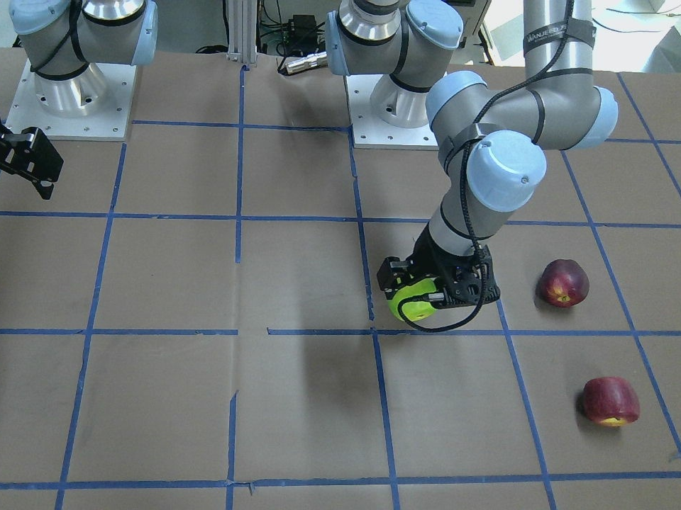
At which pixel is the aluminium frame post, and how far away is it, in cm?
(241, 20), 109.9 cm
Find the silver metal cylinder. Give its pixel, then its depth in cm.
(305, 62), 117.7 cm
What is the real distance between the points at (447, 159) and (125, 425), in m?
0.606
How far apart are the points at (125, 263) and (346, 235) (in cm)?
42.0
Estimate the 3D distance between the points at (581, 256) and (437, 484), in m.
0.537
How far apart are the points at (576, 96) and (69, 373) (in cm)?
81.6
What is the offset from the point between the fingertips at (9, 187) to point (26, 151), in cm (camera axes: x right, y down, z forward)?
6.7, -2.1, -9.2
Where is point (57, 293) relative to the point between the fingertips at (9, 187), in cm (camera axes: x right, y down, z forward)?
-7.4, 14.5, 29.2
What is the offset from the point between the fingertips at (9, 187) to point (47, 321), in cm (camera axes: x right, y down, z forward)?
-7.9, 19.0, 26.6
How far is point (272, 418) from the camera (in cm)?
78.2
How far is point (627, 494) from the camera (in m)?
0.751
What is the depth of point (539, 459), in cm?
77.2
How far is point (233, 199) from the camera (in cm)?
99.1
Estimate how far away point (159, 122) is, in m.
1.089
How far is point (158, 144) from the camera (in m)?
1.051
